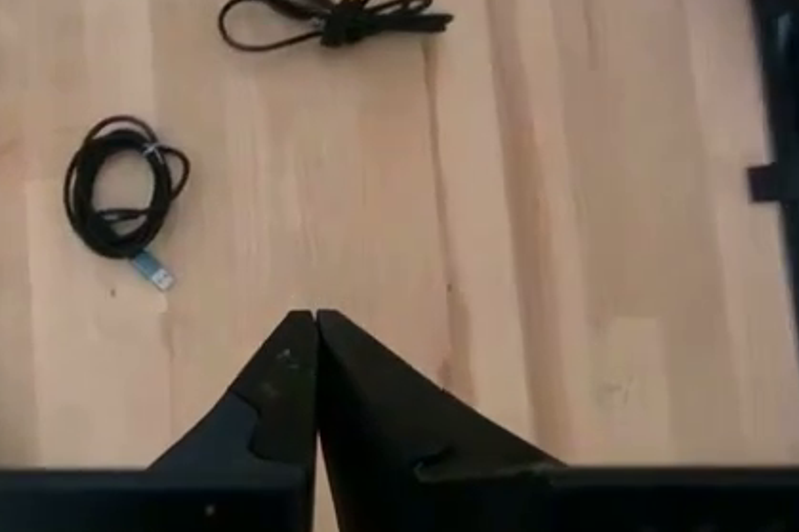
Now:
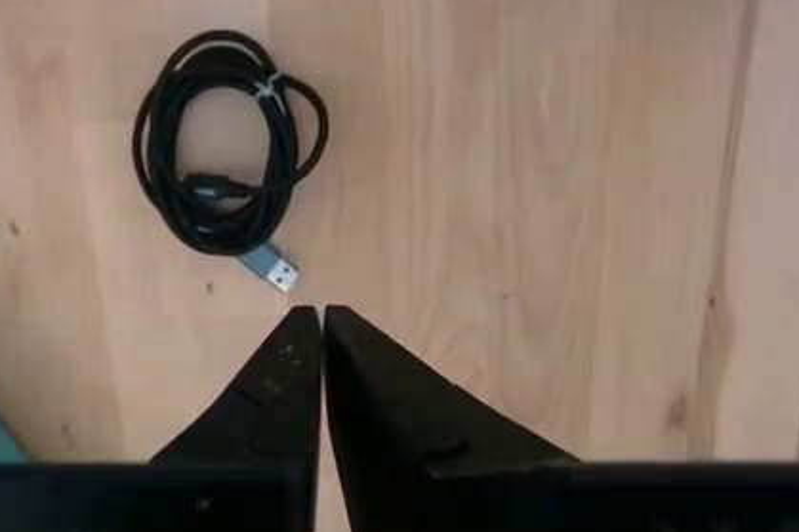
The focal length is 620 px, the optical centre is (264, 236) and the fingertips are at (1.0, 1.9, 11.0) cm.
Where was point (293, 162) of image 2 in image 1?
[168, 189]
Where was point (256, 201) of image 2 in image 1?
[143, 223]
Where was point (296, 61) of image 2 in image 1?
[171, 137]
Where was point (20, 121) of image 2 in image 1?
out of view
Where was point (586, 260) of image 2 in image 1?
[364, 259]
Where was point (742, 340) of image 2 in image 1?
[475, 316]
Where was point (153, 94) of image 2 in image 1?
[78, 155]
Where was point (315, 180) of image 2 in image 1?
[184, 211]
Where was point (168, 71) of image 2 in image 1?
[89, 139]
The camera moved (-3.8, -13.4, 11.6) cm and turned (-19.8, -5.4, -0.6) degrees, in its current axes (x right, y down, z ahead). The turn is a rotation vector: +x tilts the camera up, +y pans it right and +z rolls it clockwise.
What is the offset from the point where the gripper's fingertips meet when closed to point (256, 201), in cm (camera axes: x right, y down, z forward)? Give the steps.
In image 1: (143, 223)
Lens distortion: small
Without the rotation = (143, 223) rotated by (19.8, 5.4, 0.6) degrees = (198, -1)
Shift in y = -1 - 201 = -202 px
Pixels from centre = -1 - 236 = -237 px
Depth = (focal length * move down - pixels from centre * move ahead) / shift = (620 * (-13.4) - (-237) * 11.6) / (-202) = (-8308 - (-2749.2)) / (-202) = -5558.8 / (-202) = 27.5 cm
Right of the camera = (x - centre x) * depth / focal length = (256 - 264) * 27.5 / 620 = -0.4 cm
Down from the camera = (y - centre y) * depth / focal length = (201 - 236) * 27.5 / 620 = -1.6 cm
From the fingertips = (right, down, depth) - fingertips = (-0.4, -1.6, 27.5) - (1.0, 1.9, 11.0) = (-1.4, -3.5, 16.5) cm
Between the fingers? no
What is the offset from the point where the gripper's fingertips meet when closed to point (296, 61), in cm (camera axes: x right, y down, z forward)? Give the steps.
In image 1: (171, 137)
Lens distortion: small
Without the rotation = (171, 137) rotated by (19.8, 5.4, 0.6) degrees = (225, -104)
Shift in y = -104 - 61 = -165 px
Pixels from centre = -104 - 236 = -340 px
Depth = (focal length * move down - pixels from centre * move ahead) / shift = (620 * (-13.4) - (-340) * 11.6) / (-165) = (-8308 - (-3944)) / (-165) = -4364 / (-165) = 26.4 cm
Right of the camera = (x - centre x) * depth / focal length = (296 - 264) * 26.4 / 620 = 1.4 cm
Down from the camera = (y - centre y) * depth / focal length = (61 - 236) * 26.4 / 620 = -7.5 cm
From the fingertips = (right, down, depth) - fingertips = (1.4, -7.5, 26.4) - (1.0, 1.9, 11.0) = (0.4, -9.4, 15.4) cm
Between the fingers? no
